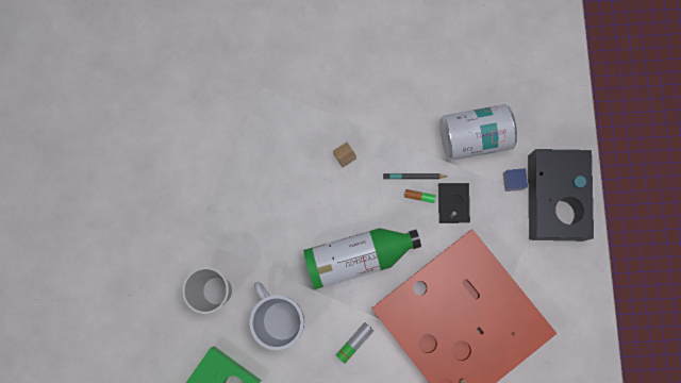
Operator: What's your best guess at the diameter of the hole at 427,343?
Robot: 2.9 cm
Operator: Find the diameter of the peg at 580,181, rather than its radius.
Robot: 1.8 cm
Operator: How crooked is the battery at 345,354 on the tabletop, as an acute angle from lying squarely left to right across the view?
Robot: 48°
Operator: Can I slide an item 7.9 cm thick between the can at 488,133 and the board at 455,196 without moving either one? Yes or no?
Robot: no
